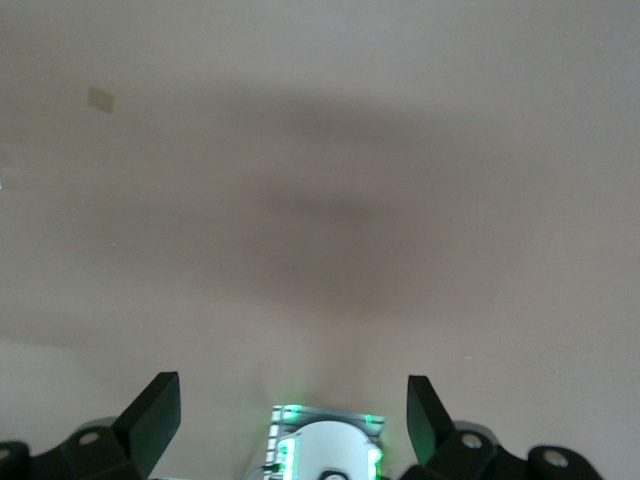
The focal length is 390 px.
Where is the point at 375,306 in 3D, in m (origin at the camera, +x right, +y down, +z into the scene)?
(0.078, 0.096, 0.572)

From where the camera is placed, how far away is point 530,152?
18.26 inches

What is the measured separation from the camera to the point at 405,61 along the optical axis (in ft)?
1.386

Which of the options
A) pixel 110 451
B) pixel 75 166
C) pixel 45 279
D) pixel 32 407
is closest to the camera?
pixel 110 451

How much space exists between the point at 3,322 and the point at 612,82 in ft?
2.938

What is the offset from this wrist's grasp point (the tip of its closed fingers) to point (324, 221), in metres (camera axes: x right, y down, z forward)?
(0.013, -0.086, 0.348)

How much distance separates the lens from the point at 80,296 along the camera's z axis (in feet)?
1.891

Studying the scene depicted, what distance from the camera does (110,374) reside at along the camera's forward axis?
2.132ft

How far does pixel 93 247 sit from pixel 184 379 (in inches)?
10.49

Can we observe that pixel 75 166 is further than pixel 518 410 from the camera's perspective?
No

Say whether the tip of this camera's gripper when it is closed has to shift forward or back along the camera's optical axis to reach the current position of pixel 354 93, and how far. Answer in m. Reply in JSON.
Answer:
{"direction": "forward", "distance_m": 0.275}

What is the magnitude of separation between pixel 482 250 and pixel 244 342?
0.381 metres

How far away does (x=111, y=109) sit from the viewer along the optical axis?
1.487 feet

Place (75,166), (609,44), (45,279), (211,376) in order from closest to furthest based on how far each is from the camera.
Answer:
(609,44), (75,166), (45,279), (211,376)

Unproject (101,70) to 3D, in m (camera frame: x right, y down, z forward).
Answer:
(-0.250, -0.194, 0.434)

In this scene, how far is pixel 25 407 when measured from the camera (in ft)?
2.275

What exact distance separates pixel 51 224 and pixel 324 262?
377 mm

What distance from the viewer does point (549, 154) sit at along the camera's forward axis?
1.524 feet

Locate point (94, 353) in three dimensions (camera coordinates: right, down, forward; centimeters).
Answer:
(-37.4, 18.4, 62.9)

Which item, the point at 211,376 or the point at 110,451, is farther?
the point at 211,376

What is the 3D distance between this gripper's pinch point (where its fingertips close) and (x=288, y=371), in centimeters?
50.0

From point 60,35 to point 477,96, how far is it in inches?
18.36

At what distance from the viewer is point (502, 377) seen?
2.066ft

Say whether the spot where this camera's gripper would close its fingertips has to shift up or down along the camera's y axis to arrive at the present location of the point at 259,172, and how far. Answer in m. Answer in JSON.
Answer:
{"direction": "up", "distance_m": 0.146}

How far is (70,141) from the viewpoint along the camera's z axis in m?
0.471

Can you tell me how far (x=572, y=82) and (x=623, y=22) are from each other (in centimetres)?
6.7

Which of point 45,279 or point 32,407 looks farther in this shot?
point 32,407
